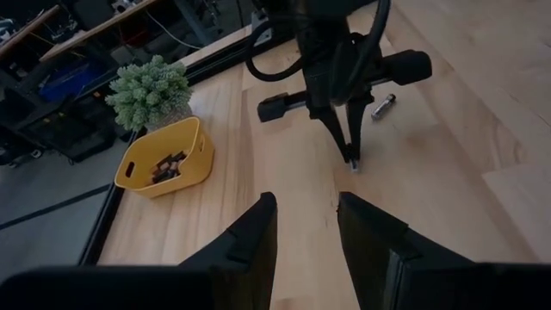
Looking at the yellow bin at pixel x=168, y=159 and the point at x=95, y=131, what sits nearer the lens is the yellow bin at pixel x=168, y=159.
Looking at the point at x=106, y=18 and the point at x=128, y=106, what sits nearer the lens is the point at x=128, y=106.
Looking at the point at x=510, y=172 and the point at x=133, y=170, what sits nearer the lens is the point at x=510, y=172.
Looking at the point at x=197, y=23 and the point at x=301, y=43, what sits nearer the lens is the point at x=301, y=43.
